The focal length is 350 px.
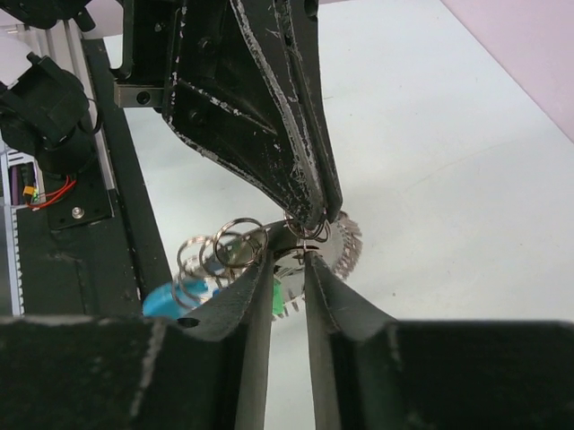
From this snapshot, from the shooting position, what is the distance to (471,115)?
1.996 ft

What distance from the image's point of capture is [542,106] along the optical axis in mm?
642

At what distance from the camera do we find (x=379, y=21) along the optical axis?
27.63 inches

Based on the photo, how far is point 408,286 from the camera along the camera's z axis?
0.447 m

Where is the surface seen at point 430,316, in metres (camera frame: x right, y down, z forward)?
(0.172, 0.123, 0.432)

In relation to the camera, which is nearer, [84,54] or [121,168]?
[121,168]

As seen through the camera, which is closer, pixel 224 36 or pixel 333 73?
pixel 224 36

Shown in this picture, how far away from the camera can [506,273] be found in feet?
1.553

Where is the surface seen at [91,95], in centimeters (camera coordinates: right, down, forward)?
(-30.1, -18.3, 52.3)

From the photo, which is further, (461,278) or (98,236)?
(461,278)

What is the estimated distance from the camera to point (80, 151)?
43.2 cm

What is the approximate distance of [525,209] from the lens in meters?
0.529

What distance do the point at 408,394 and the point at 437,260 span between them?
1.561ft

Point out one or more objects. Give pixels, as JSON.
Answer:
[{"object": "keys", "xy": [346, 245]}, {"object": "keyring", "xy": [300, 235]}]

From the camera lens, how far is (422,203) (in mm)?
509

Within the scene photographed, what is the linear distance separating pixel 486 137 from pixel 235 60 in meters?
0.577

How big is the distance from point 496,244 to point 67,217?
1.876 ft
